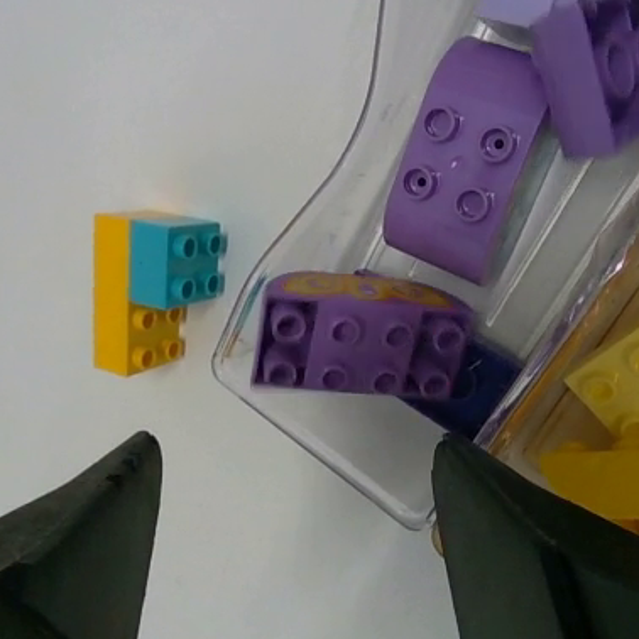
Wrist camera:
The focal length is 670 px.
Operator: Reading the photo row by row from the bottom, which of the purple brick at 337,332 or the purple lego at 622,58 would you reach first?
Robot: the purple brick
Operator: To push the purple brick at 337,332 toward the purple lego at 622,58, which side of the purple brick at 337,332 does my hand go on, right or left, from the camera's view?
Robot: left
Operator: Which edge of the image, right or left, should be trimmed inward to remove the purple lego at 622,58 while keeping the purple brick at 337,332?
Robot: right
